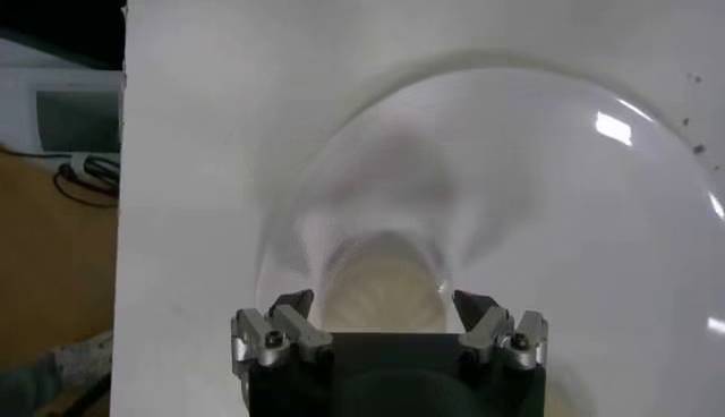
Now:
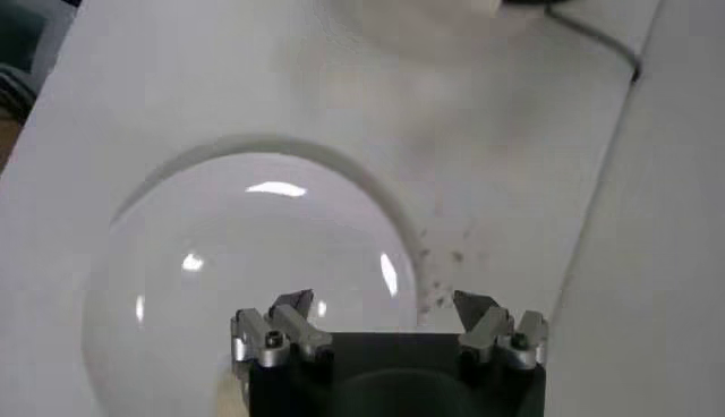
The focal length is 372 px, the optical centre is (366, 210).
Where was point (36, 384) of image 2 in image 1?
out of view
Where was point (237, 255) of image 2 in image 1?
[426, 253]
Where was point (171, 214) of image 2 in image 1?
[325, 224]
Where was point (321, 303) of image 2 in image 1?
[564, 285]
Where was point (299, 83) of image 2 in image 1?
out of view
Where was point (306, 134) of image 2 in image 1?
[462, 51]
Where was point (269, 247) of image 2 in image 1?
[465, 228]
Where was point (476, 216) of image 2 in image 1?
out of view
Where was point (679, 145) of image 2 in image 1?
out of view
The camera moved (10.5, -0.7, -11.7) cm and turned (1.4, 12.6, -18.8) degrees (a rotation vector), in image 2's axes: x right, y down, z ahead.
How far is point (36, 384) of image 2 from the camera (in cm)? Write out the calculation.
Same point in image 1: out of view, so can't triangulate
Depth by eye ≈ 34.3 cm
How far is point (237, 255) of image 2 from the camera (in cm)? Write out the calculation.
Same point in image 1: (426, 253)
Lens distortion: small
With the camera's turn undone = (426, 253) rotated by (-1.4, -12.6, 18.8) degrees = (327, 265)
Shift in x = 327 − 237 = 90 px
Pixels from centre = 327 − 366 = -39 px
Depth = (focal length × move right − pixels from centre × move ahead) ÷ shift = (372 × 10.5 − (-39) × (-11.7)) ÷ 90 = (3906 − 456.3) ÷ 90 = 3449.7 ÷ 90 = 38.3 cm
